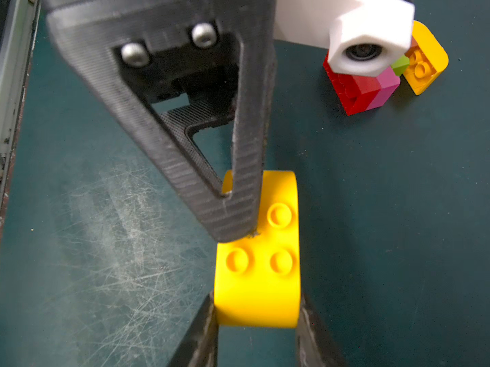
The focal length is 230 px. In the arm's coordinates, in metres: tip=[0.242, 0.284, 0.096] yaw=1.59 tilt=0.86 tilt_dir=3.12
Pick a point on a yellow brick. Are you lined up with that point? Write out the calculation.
Yellow brick: pixel (259, 278)
Where the gripper would land if lowered straight down: (250, 308)
Error right in the image ≈ 0.002 m
Error up in the image ≈ 0.011 m
Image right, in the arm's axes = (cos(yaw), sin(yaw)) = (cos(1.59), sin(1.59)) = (-0.019, 1.000)
Image up, in the arm's axes = (-sin(yaw), cos(yaw)) = (-1.000, -0.019)
Move = error right · image right + error up · image up = 0.002 · (-0.019, 1.000) + 0.011 · (-1.000, -0.019) = (-0.011, 0.002) m
Target = tip + move = (0.242, 0.284) + (-0.011, 0.002) = (0.231, 0.286) m
Length of the move = √((-0.011)² + 0.002²) = 0.011 m
Lined up (within 0.02 m)? 0.011 < 0.02, so yes
